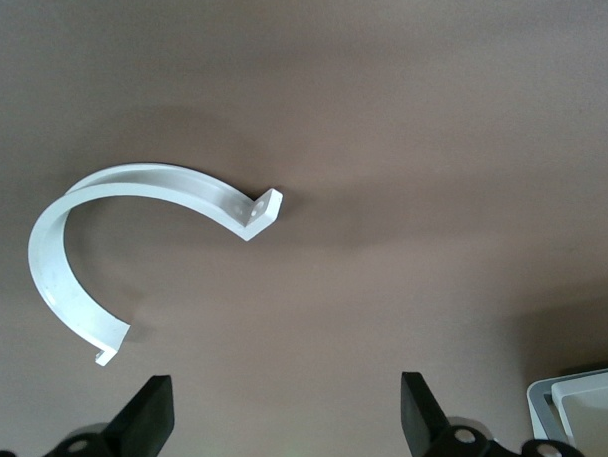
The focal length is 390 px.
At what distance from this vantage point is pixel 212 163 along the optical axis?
219 mm

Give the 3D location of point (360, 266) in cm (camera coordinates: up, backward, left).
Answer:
(-2.5, -25.8, -3.8)

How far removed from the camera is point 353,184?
0.223 meters

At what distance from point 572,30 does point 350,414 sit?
1.110 ft

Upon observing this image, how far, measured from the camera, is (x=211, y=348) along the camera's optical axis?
0.314 m

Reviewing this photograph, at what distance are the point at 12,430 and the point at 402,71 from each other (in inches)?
19.72

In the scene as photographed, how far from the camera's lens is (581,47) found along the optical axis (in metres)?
0.176

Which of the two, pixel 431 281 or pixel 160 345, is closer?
pixel 431 281

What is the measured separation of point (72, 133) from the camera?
21.2 cm

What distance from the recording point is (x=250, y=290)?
275 mm

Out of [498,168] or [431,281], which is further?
[431,281]

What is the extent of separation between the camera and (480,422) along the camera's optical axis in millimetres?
366

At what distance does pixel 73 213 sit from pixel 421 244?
0.219 m

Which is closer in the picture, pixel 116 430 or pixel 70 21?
pixel 116 430

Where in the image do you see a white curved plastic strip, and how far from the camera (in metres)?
(62, 250), 0.258 metres

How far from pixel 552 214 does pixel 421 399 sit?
0.165m

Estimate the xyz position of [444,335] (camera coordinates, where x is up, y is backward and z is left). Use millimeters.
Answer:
(-83, -295, -109)

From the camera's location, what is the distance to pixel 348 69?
187mm
